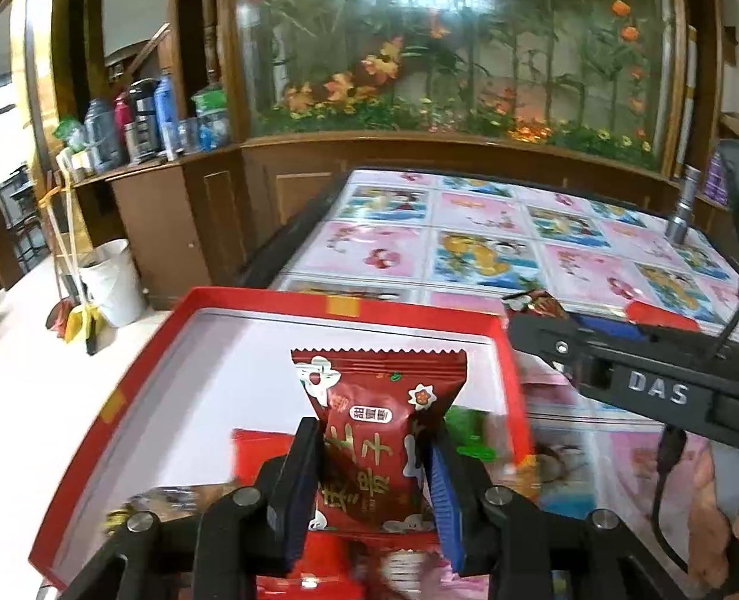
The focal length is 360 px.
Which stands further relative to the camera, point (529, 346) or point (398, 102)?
point (398, 102)

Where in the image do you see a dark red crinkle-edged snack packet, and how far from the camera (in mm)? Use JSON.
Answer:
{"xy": [375, 436], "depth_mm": 106}

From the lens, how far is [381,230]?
1.535 feet

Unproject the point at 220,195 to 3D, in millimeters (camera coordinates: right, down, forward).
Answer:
(-592, -427, 1338)

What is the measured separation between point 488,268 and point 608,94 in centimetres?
133.0

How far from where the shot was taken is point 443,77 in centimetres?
114.1

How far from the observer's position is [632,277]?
0.378m

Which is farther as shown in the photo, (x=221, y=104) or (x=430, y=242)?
(x=221, y=104)

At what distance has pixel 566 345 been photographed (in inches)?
5.30

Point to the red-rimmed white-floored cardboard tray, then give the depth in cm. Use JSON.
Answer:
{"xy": [331, 303], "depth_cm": 28.4}

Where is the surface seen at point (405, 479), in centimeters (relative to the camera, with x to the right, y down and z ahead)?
(1.1, 5.5, 10.2)

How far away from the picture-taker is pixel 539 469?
0.188 m

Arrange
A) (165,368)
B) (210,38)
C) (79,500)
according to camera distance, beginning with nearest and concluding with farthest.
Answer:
(79,500) → (165,368) → (210,38)

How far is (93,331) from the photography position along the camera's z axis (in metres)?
1.418

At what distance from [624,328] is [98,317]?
1998 mm

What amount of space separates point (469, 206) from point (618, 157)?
1.135 m

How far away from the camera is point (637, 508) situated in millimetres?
153

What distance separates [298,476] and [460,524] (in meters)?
0.042

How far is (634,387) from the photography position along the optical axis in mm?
90
